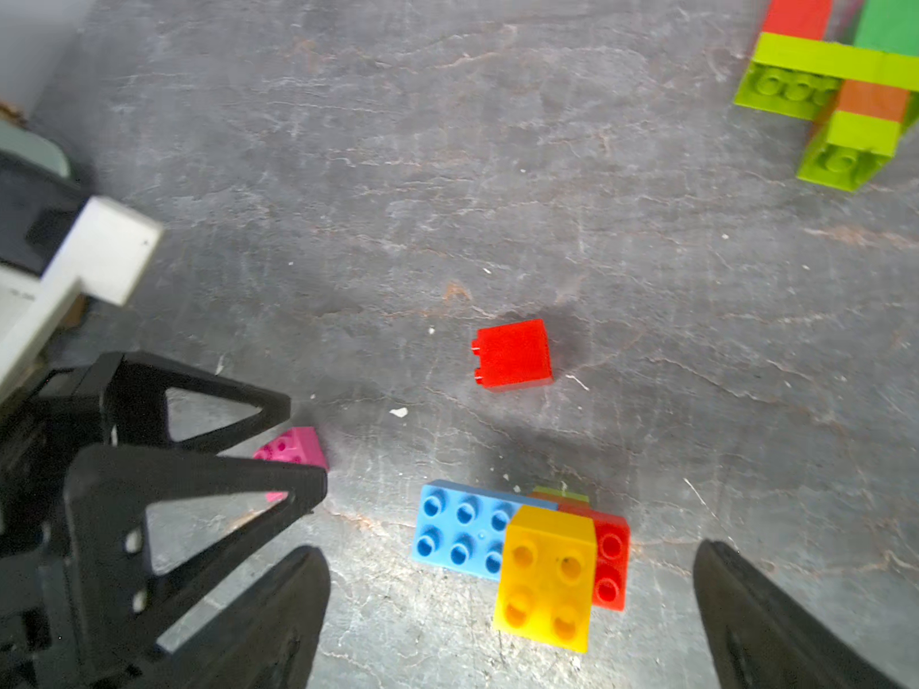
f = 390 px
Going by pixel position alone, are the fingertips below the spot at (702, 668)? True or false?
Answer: False.
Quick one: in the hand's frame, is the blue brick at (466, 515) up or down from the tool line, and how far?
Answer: Down by 5.7 cm.
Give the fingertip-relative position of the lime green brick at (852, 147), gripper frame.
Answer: Right by 18.0 cm, then up by 8.3 cm, then forward by 16.5 cm.
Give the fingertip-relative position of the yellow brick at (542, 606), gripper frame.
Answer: Right by 1.0 cm, then down by 4.2 cm, then forward by 1.5 cm.
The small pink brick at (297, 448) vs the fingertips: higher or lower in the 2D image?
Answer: Higher.
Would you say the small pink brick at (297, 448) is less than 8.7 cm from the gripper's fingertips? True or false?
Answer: False.
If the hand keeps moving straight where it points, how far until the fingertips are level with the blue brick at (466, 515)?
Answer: 6.2 cm.
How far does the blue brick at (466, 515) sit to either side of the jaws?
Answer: Left by 2.1 cm.
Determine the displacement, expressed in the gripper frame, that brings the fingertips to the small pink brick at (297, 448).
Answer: Left by 13.3 cm, then down by 7.3 cm, then forward by 12.3 cm.
